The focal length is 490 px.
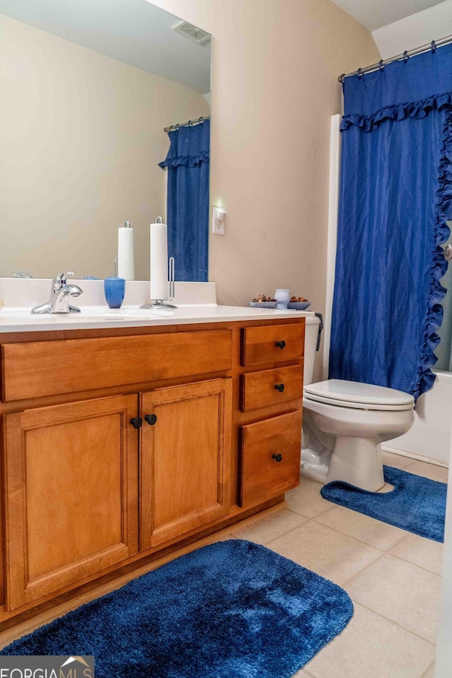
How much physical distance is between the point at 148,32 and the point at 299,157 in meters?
1.00

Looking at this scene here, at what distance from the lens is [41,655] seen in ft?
3.64

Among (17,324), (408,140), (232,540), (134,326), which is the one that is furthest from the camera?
(408,140)

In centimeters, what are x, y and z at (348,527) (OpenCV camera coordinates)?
(45, 69, 179)

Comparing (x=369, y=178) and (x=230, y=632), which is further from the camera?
(x=369, y=178)

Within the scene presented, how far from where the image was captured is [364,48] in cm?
282

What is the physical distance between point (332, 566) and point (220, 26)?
2.15 m

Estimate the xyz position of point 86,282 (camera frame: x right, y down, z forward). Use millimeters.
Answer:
(-493, -201, 1719)

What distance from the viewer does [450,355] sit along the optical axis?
250 centimetres

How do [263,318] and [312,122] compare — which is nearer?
[263,318]

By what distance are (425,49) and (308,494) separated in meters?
2.14

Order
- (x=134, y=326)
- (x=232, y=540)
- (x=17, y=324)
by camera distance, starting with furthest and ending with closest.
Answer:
(x=232, y=540) > (x=134, y=326) > (x=17, y=324)

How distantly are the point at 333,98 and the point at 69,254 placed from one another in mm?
1850

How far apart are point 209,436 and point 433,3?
2533 millimetres

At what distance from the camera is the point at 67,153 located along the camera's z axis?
1655 mm

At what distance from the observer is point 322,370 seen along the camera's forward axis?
9.24 ft

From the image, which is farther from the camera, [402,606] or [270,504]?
[270,504]

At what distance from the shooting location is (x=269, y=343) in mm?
1712

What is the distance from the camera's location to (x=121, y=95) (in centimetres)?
178

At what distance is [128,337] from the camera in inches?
50.8

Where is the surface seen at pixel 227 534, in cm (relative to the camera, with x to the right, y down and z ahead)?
(1, 68, 171)

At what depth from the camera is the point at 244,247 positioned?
2.29m

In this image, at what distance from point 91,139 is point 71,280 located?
512 mm
